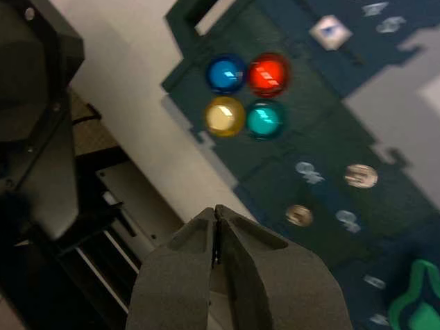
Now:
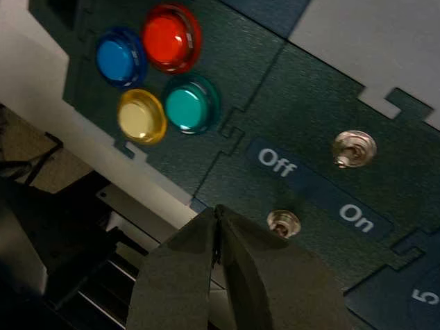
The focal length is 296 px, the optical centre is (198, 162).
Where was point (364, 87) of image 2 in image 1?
[378, 142]
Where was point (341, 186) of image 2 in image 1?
[345, 198]
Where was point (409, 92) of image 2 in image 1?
[403, 152]
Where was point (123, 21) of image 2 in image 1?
[238, 52]
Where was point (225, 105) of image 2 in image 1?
[289, 127]
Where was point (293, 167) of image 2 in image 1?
[322, 179]
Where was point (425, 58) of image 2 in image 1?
[414, 136]
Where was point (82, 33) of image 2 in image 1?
[202, 48]
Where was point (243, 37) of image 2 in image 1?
[317, 90]
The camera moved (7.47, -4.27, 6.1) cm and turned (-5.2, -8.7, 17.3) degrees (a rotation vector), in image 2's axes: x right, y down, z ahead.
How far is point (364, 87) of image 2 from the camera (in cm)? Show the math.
In image 1: (378, 142)
Lens distortion: small
Corrected for the turn = (378, 142) rotated by (5.2, 8.7, -17.3) degrees = (429, 44)
Disparity in x = 429 - 364 = 65 px
Pixels from centre = 429 - 198 = 231 px
Depth = (focal length * move right - pixels from centre * move ahead) / disparity = (296 * 7.47 - 231 * 6.1) / 65 = (2211.12 - 1409.1) / 65 = 802.02 / 65 = 12.3 cm
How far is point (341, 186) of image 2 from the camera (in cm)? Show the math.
In image 1: (345, 198)
Lens distortion: small
Corrected for the turn = (345, 198) rotated by (5.2, 8.7, -17.3) degrees = (406, 117)
Disparity in y = 117 - 186 = -69 px
Pixels from centre = 117 - 162 = -45 px
Depth = (focal length * move down - pixels from centre * move ahead) / disparity = (296 * (-4.27) - (-45) * 6.1) / (-69) = (-1263.92 - (-274.5)) / (-69) = -989.42 / (-69) = 14.3 cm
